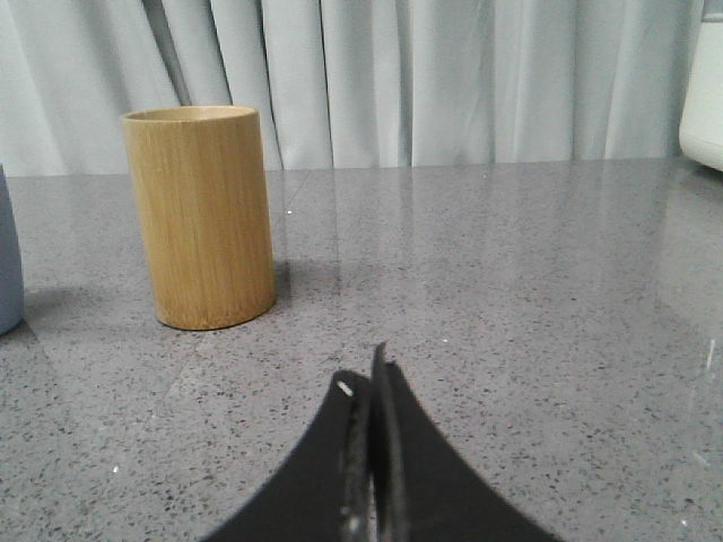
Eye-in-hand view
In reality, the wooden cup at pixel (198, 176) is eight centimetres wide.
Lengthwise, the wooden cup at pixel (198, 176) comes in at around fifteen centimetres.
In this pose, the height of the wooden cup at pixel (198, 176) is thirteen centimetres.
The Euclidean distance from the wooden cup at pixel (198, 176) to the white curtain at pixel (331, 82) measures forty-six centimetres.
